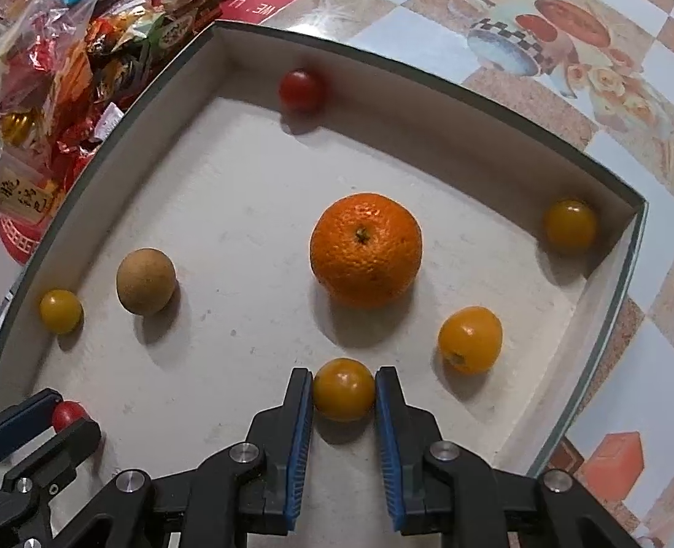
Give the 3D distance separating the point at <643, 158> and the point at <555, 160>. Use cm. Approx. 7.4 centimetres.
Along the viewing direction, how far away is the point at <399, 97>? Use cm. Approx. 14.0 centimetres.
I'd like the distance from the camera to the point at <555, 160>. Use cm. Approx. 11.5 centimetres.
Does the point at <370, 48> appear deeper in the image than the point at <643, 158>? Yes.
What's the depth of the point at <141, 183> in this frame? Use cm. Approx. 17.2 centimetres.
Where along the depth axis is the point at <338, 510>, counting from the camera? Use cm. Approx. 11.7 centimetres.
